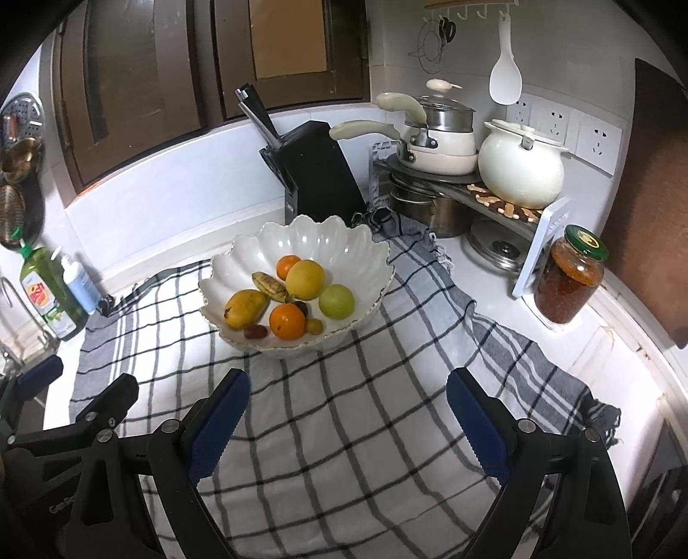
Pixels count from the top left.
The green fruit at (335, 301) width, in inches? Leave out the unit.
1.9
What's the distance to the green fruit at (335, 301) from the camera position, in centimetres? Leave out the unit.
34.6
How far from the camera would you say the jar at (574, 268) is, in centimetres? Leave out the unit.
27.5
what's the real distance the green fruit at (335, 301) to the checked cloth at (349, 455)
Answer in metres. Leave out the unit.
0.191
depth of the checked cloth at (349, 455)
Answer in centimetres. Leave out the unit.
24.3
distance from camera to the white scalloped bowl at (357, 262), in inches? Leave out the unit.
16.9
